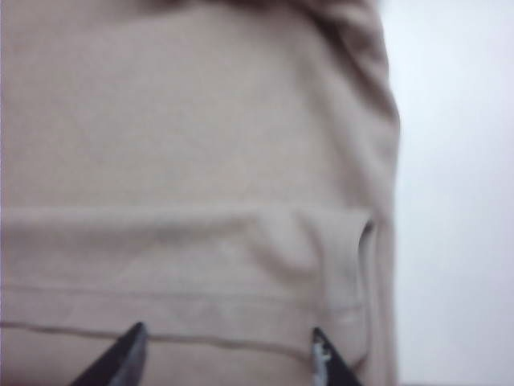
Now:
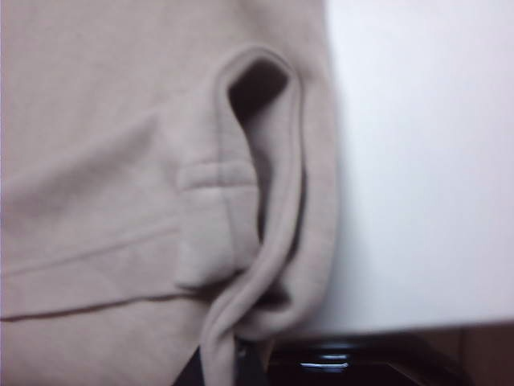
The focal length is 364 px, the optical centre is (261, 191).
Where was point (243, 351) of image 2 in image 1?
on the gripper
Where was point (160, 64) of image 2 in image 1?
[261, 157]
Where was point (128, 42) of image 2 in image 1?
[233, 127]
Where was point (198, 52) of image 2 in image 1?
[300, 162]
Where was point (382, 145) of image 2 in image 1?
[425, 271]
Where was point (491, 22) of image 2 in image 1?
[503, 220]
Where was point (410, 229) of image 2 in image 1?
[433, 329]
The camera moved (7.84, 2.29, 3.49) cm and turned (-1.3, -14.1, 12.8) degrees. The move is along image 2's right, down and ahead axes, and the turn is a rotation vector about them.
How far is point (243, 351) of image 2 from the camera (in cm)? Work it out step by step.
Match in image 1: it moves with the camera, so can't triangulate
Depth by eye ≈ 8.5 cm
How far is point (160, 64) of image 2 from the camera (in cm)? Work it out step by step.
Match in image 1: (261, 157)
Lens distortion: small
Corrected for the turn = (261, 157) rotated by (1.3, 14.1, -12.8) degrees = (343, 138)
Shift in x = 343 - 160 = 183 px
Pixels from centre = 343 - 261 = 82 px
Depth = (focal length * move right - pixels from centre * move ahead) / shift = (364 * 7.84 - 82 * 3.49) / 183 = (2853.76 - 286.18) / 183 = 2567.58 / 183 = 14.0 cm
